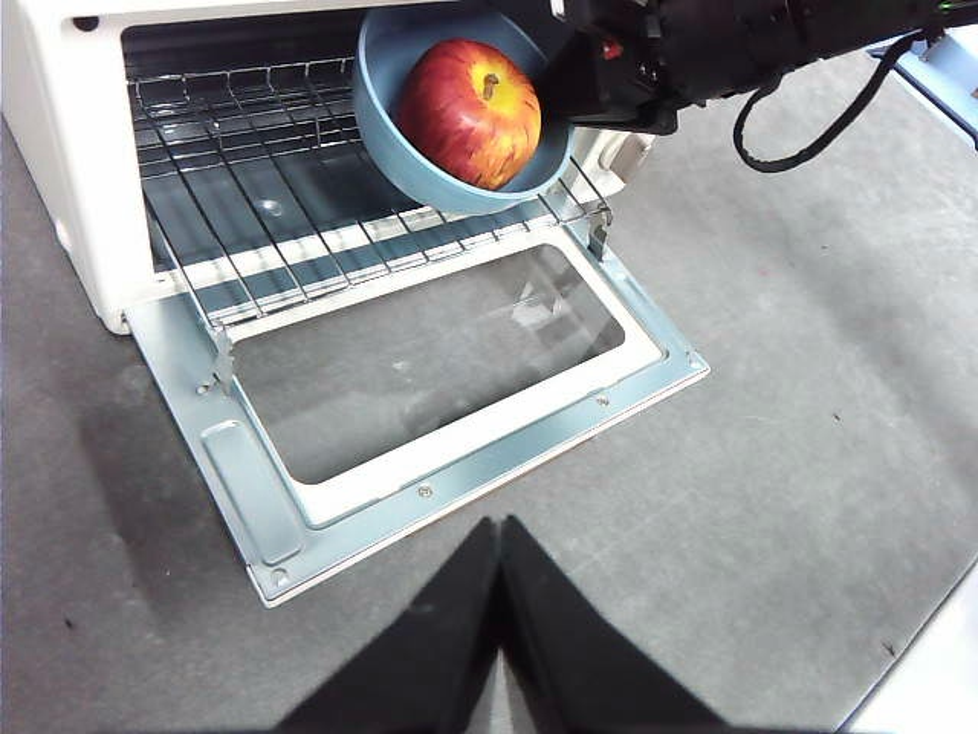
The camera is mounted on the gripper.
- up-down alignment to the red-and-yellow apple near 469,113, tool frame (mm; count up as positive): 68
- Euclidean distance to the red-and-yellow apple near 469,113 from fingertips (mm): 270
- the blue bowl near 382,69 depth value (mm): 356
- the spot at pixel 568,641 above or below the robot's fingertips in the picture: below
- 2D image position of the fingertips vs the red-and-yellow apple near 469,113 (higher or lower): lower
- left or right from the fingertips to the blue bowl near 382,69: left
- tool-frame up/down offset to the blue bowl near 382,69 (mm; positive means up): 89
